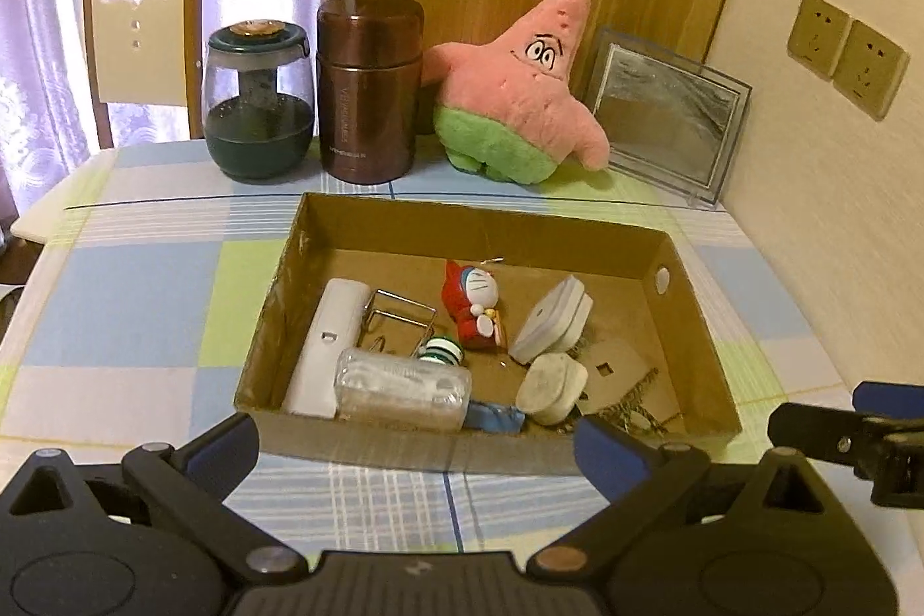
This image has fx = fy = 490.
[request] If the box drawn around the pink star plush is expanded until it covers the brown canister too, which vertical edge of the box stays where it was, the right or left one?
[reply] Right.
[request] Would a hand coming straight in from the left edge of the frame pass the brown canister's horizontal position before reaching the pink star plush's?
[reply] Yes.
